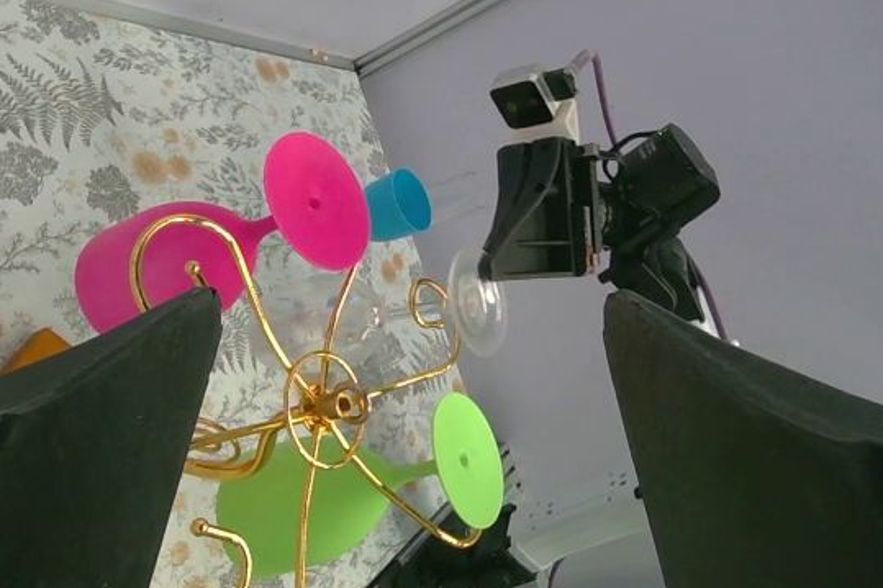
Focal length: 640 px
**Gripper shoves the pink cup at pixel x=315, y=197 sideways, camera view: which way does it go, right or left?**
left

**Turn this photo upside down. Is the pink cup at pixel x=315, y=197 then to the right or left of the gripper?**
right

